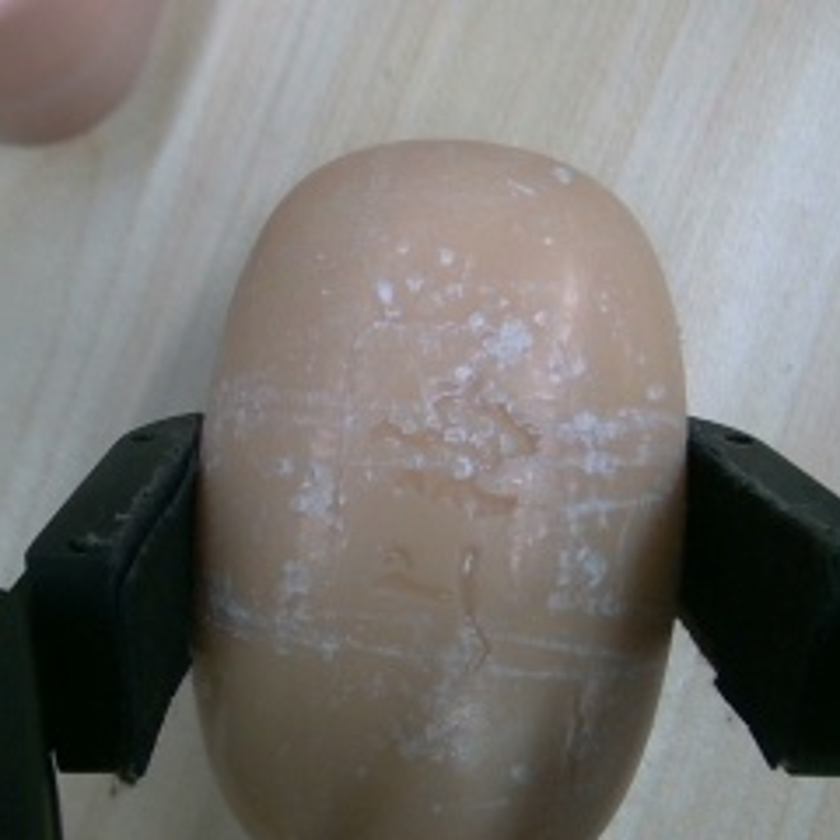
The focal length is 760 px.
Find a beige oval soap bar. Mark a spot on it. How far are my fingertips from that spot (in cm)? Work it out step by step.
Where the fingertips would meet: pixel (429, 470), depth ≈ 11.4 cm
Beige oval soap bar: pixel (442, 481), depth ≈ 7.2 cm
Ahead = object depth - fingertip depth = 7.2 - 11.4 = -4.2 cm
Right of the fingertips ≈ -0.2 cm
Down from the fingertips ≈ -0.2 cm
Straight-line distance = √(ahead² + right² + down²) = √((-4.2)² + (-0.2)² + (-0.2)²) = 4.2 cm
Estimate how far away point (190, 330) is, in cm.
13.0
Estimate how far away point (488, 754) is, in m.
0.07
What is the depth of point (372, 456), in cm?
7.3
